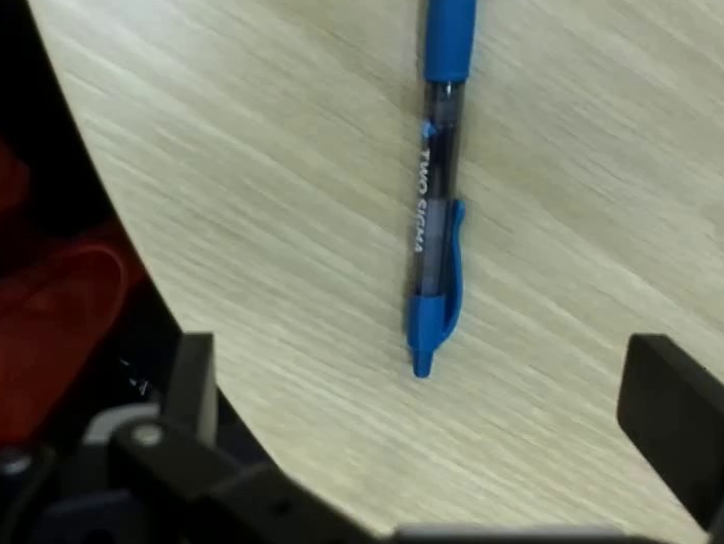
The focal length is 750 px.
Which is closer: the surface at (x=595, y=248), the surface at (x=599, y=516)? The surface at (x=595, y=248)
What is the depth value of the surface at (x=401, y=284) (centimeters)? 22.0 centimetres
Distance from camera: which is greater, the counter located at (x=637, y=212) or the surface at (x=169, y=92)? The counter located at (x=637, y=212)
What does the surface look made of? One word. Wood
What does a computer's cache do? It keeps frequently used data close at hand so it can be accessed faster.
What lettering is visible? "TWO SIGMA" in white
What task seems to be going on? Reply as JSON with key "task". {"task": "picking up a pen"}
